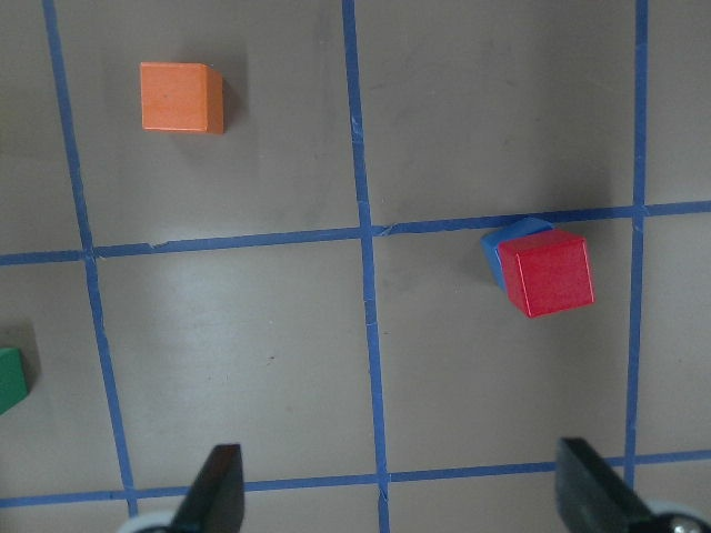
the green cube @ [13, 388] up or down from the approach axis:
down
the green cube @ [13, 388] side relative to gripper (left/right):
left
